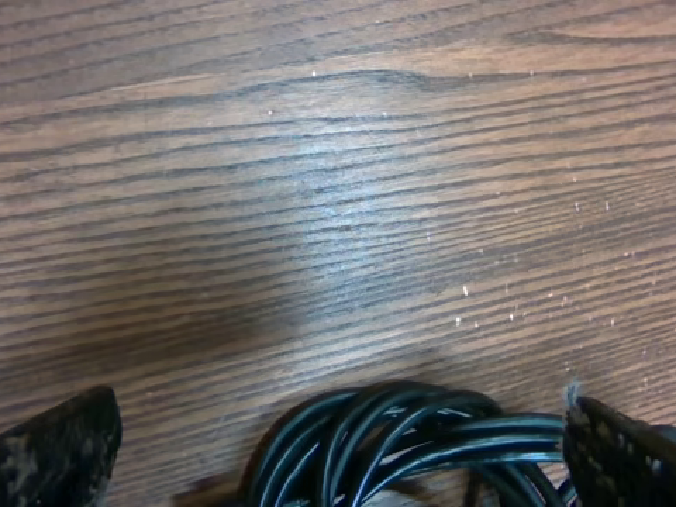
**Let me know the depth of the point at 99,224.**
13.6 cm.

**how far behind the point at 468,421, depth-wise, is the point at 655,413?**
3.1 cm.

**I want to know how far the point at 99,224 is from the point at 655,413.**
20.5 cm.

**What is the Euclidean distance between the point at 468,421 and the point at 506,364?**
3.0 cm.

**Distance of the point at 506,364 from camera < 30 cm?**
Yes.

